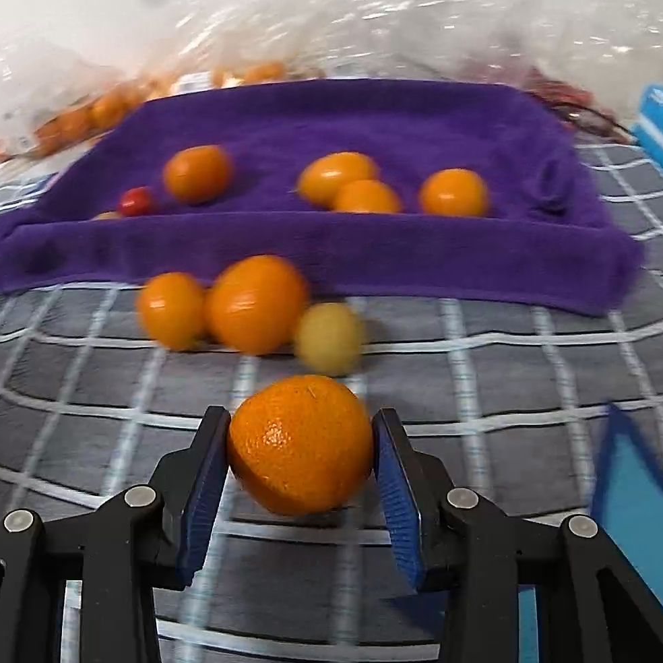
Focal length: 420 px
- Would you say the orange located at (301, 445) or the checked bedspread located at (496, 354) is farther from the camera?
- the checked bedspread
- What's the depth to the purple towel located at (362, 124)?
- 30.0 cm
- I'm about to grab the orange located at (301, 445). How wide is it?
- 3.8 cm
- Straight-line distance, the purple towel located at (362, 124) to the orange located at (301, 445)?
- 27.5 cm
